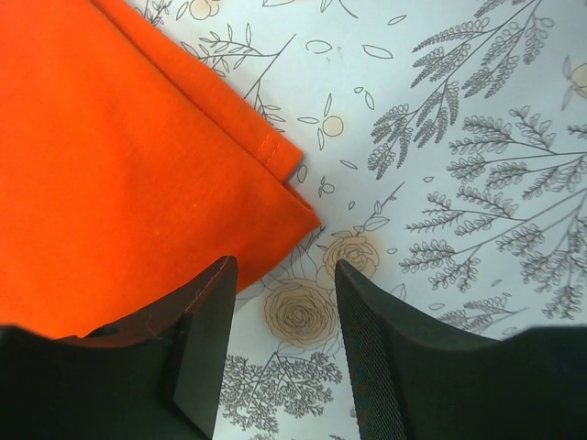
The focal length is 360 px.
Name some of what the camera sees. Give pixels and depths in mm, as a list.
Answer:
- orange t-shirt [110,165]: 157 mm

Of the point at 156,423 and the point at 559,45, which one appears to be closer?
the point at 156,423

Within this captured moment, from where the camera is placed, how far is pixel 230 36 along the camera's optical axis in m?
0.156

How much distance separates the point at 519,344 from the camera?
3.6cm

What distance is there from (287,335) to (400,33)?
0.154 metres

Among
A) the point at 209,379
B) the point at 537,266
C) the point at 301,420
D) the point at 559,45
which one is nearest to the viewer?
the point at 209,379

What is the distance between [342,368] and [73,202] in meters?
0.160

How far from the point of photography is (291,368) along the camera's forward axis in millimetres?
203

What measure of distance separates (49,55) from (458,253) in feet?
0.652

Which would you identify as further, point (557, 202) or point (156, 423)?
point (557, 202)

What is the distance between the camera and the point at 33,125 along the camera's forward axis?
157mm

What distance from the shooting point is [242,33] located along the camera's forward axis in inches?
6.09

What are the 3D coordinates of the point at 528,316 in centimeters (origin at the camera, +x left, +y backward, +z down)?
(-11.7, -17.1, 4.5)

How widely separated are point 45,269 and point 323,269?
5.35 inches

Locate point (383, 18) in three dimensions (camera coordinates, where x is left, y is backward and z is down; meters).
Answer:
(-0.039, -0.144, -0.083)

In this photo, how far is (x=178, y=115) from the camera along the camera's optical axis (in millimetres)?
150

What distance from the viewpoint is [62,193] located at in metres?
0.163

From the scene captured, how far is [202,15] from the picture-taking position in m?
0.155
